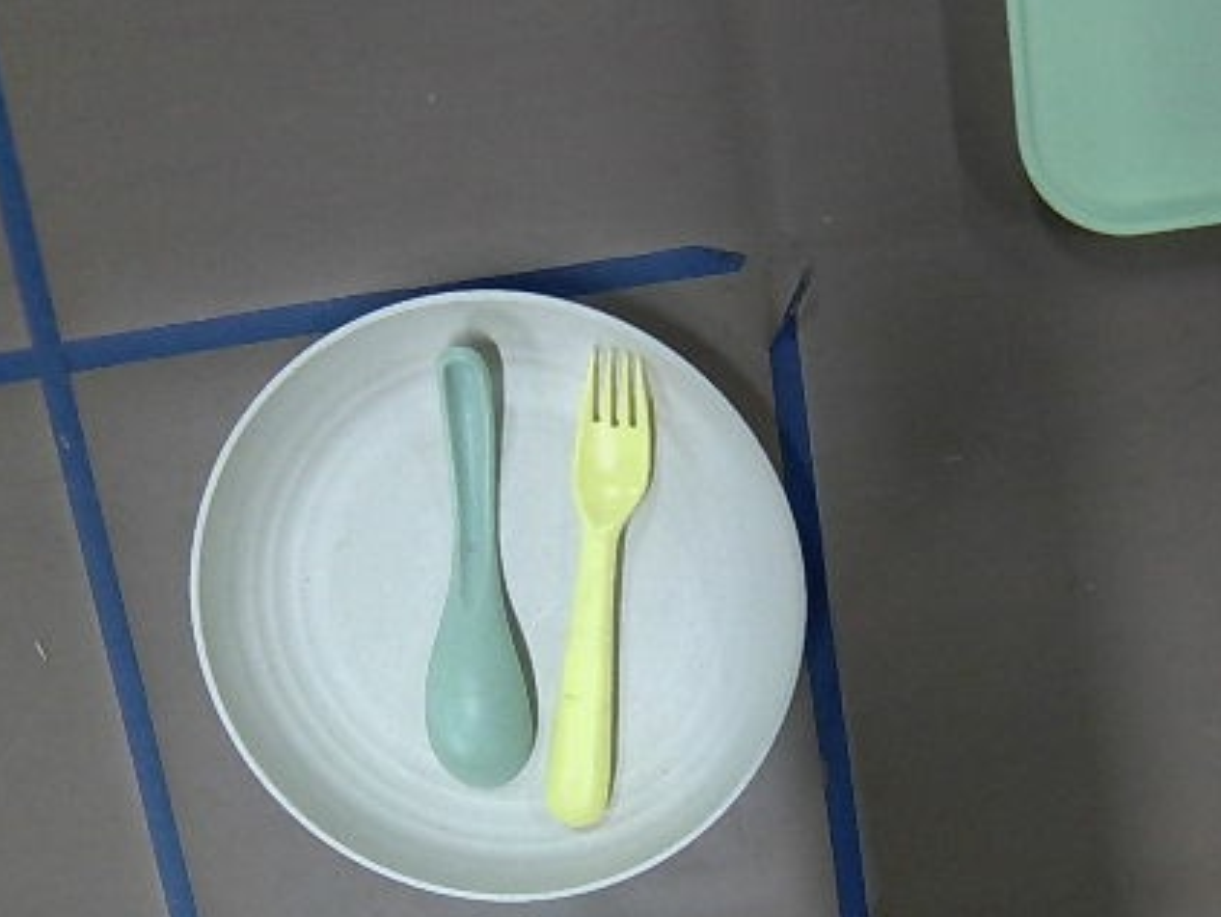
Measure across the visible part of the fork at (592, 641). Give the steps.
Physical size ≈ 15.9 cm
Edge pixels: (572, 826), (624, 354)
Size in the image = √((624 − 572)² + (826 − 354)²) = 475 px
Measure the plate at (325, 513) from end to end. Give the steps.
Physical size ≈ 19.9 cm
Edge pixels: (192, 594), (802, 594)
Size in the image = 802 − 192 = 610 px
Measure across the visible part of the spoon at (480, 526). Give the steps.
Physical size ≈ 14.6 cm
Edge pixels: (480, 351), (480, 785)
Size in the image = 785 − 351 = 434 px
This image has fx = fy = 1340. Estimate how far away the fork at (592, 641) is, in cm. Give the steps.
Distance from the camera = focal length × physical size ÷ size in the image = 1340 × 15.9 ÷ 475 = 44.9 cm
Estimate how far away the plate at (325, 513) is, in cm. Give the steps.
Distance from the camera = focal length × physical size ÷ size in the image = 1340 × 19.9 ÷ 610 = 43.7 cm
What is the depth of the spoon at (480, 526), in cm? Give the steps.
Distance from the camera = focal length × physical size ÷ size in the image = 1340 × 14.6 ÷ 434 = 45.1 cm
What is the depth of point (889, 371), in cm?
43.7
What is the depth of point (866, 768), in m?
0.464
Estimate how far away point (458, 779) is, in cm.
46.5
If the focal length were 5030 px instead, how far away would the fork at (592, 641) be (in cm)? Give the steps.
Distance from the camera = focal length × physical size ÷ size in the image = 5030 × 15.9 ÷ 475 = 168.4 cm
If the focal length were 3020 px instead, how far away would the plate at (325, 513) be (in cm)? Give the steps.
Distance from the camera = focal length × physical size ÷ size in the image = 3020 × 19.9 ÷ 610 = 98.5 cm
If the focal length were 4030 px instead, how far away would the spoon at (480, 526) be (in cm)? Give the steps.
Distance from the camera = focal length × physical size ÷ size in the image = 4030 × 14.6 ÷ 434 = 135.6 cm
